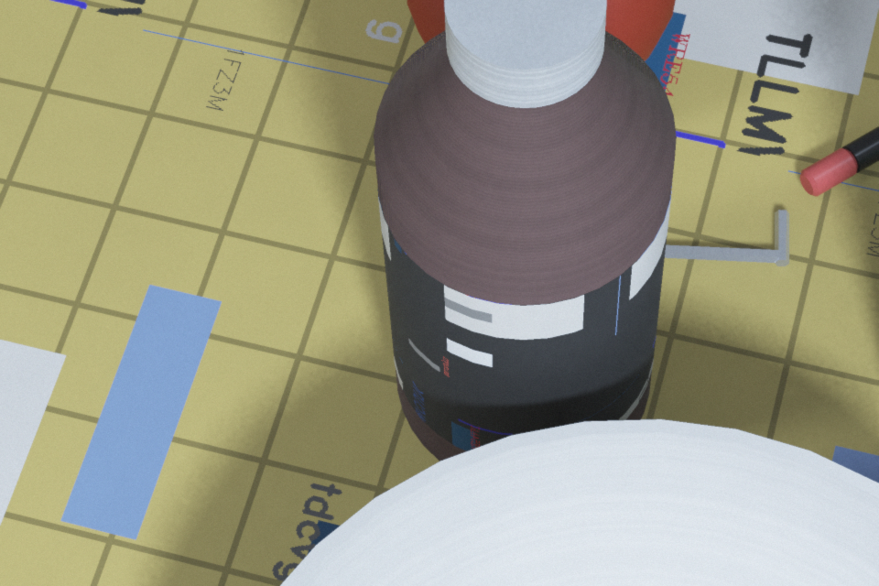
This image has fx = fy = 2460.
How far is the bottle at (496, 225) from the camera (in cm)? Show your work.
Real size: about 5.9 cm
Edges: (382, 235), (669, 211)
Size in pixels = sqrt((669 - 382)^2 + (235 - 211)^2) = 288 px
Distance = focal length * real size / size in pixels = 2460 * 5.9 / 288 = 50.4 cm
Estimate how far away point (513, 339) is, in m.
0.507
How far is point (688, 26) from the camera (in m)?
0.635
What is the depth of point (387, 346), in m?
0.593
